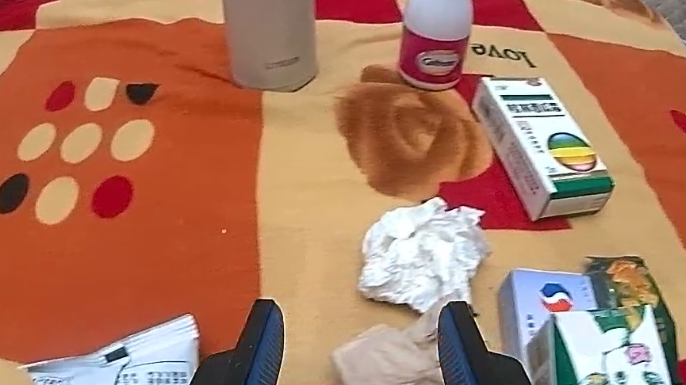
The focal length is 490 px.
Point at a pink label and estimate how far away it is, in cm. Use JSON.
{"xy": [433, 57], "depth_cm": 33.1}
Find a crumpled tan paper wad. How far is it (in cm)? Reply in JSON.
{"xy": [394, 383], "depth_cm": 17.3}
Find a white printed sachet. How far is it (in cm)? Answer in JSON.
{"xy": [120, 379], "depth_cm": 16.7}
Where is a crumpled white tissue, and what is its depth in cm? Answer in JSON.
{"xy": [422, 257], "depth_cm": 22.4}
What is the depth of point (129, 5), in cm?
42.4
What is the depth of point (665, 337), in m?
0.20
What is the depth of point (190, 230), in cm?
25.8
